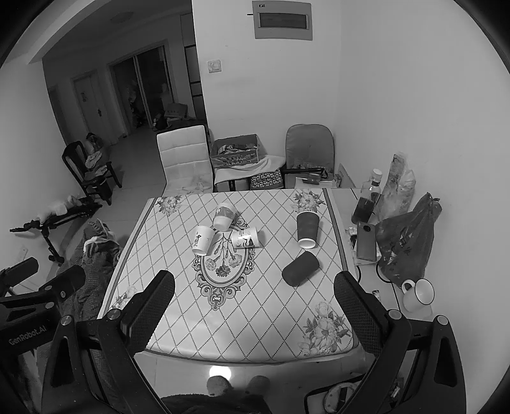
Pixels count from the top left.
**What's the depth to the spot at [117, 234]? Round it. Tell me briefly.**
Somewhere near 68 in.

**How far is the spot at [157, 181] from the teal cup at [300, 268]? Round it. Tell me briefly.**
About 93 in, straight-line.

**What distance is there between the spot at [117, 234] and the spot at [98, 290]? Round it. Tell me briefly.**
It comes to 43 in.

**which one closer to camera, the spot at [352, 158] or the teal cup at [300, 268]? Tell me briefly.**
The teal cup at [300, 268] is the nearer one.

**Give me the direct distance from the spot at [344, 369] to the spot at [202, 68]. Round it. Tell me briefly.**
About 85 in apart.

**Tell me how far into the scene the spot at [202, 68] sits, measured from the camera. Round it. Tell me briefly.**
It's 41 in away.

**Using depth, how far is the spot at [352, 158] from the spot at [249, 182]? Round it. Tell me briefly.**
Best guess: 29 in.

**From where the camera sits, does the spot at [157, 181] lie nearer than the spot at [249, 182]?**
no

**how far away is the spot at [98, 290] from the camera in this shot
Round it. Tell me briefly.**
I'd estimate 32 in.

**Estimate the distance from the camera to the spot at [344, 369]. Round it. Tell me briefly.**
Roughly 32 in.

